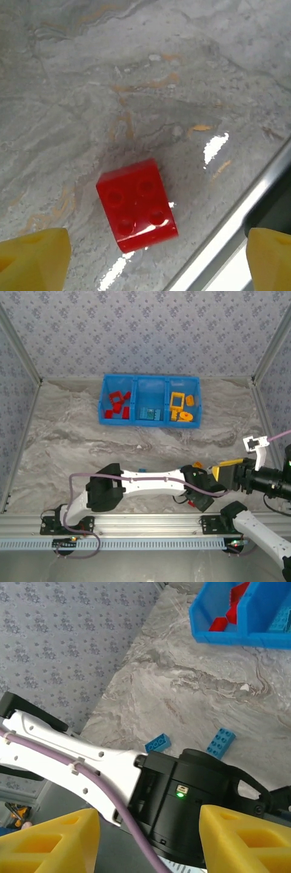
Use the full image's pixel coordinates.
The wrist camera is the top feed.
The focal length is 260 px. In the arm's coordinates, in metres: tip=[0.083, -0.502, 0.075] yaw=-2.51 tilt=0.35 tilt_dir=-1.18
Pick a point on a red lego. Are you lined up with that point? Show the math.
Red lego: at (137, 204)
Where the gripper would land: (151, 209)
Error right in the picture ≈ -0.008 m
Error up in the picture ≈ 0.003 m
Picture right, in the arm's axes = (cos(yaw), sin(yaw)) = (cos(-2.51), sin(-2.51)) = (-0.807, -0.590)
Picture up, in the arm's axes = (-sin(yaw), cos(yaw)) = (0.590, -0.807)
Move = error right · picture right + error up · picture up = -0.008 · (-0.807, -0.590) + 0.003 · (0.590, -0.807) = (0.008, 0.002) m
Goal = tip + move = (0.083, -0.502) + (0.008, 0.002) = (0.091, -0.500) m
Distance to move = √(0.008² + 0.002²) = 0.008 m
Lined up (within 0.02 m)? 0.008 < 0.02, so yes
